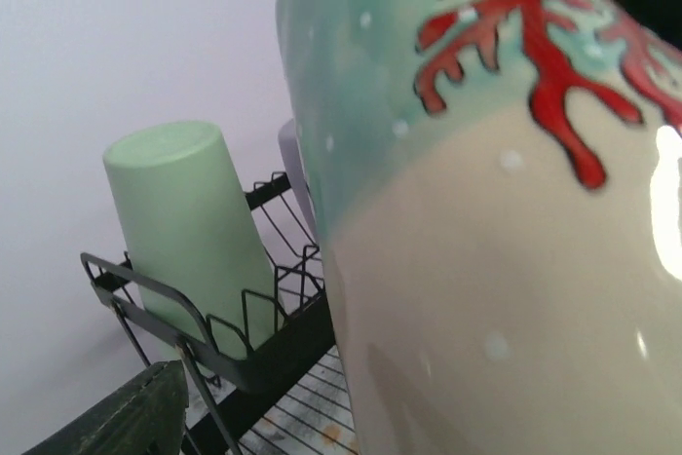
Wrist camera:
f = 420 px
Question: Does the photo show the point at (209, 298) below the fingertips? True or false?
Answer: False.

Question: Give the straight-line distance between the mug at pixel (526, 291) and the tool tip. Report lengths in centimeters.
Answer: 5.4 cm.

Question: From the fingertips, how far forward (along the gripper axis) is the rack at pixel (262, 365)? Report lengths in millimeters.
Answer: 66 mm.

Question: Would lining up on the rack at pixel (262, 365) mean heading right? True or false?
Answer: False.

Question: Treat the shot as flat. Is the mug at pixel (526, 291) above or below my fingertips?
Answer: Above.

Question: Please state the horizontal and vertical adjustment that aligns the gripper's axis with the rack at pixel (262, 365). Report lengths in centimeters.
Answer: Left by 2.2 cm and down by 5.5 cm.

